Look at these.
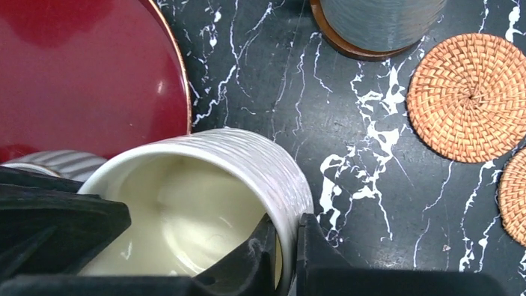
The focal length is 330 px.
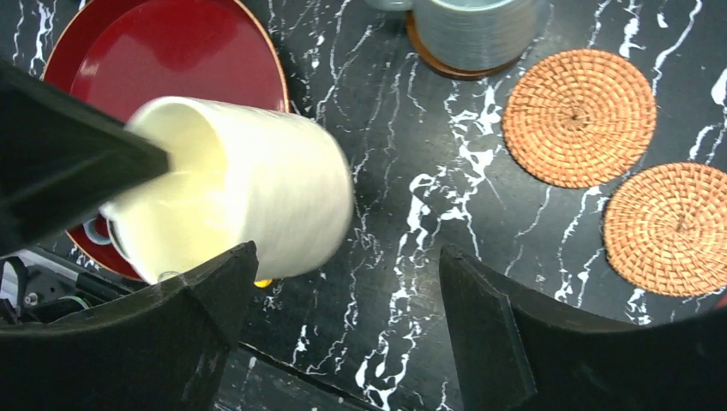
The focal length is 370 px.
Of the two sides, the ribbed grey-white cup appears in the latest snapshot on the right.
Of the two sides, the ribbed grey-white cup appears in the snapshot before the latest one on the left.
